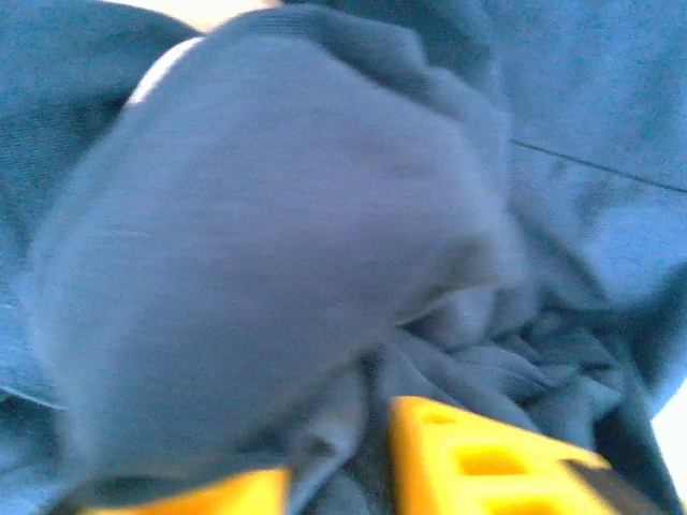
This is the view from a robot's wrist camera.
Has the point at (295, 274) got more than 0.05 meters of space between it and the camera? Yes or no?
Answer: yes
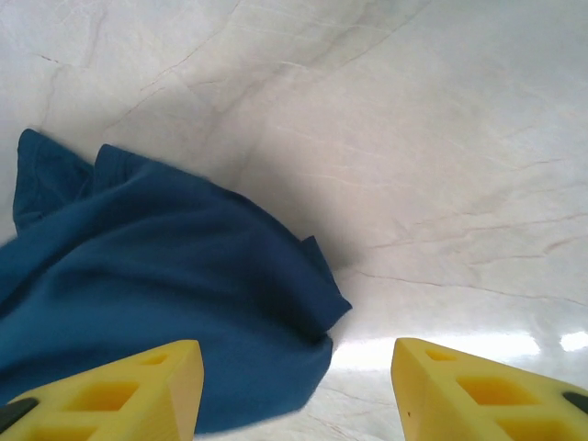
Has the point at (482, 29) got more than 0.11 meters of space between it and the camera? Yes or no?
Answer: yes
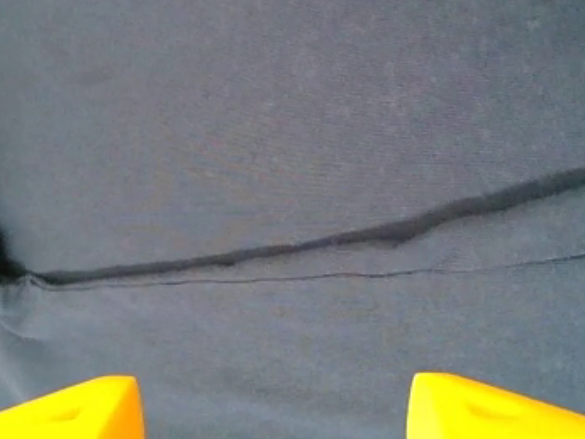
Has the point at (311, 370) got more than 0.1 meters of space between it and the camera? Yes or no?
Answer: yes
